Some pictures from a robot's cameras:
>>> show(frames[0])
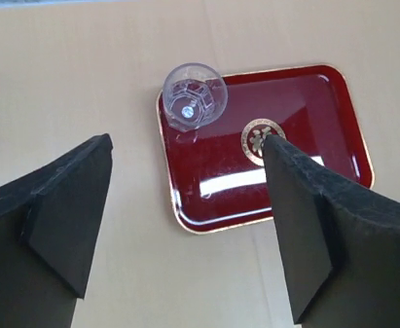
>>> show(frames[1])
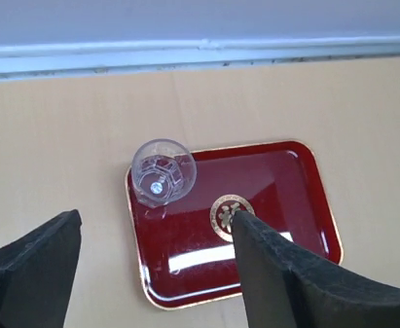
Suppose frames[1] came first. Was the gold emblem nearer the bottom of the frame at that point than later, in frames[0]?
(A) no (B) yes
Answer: (B)
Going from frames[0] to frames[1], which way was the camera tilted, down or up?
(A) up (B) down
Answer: (A)
